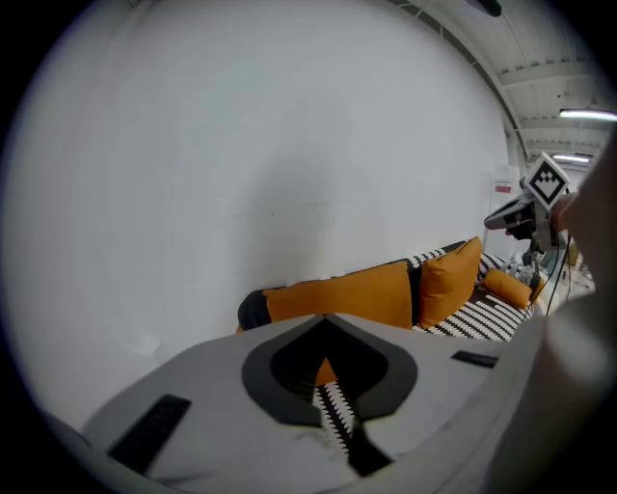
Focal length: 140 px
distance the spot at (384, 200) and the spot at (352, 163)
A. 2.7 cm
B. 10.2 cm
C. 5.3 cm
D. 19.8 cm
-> D. 19.8 cm
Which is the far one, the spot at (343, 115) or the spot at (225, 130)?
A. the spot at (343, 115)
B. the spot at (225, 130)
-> A. the spot at (343, 115)
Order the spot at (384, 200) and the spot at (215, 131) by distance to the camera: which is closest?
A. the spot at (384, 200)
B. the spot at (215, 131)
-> B. the spot at (215, 131)
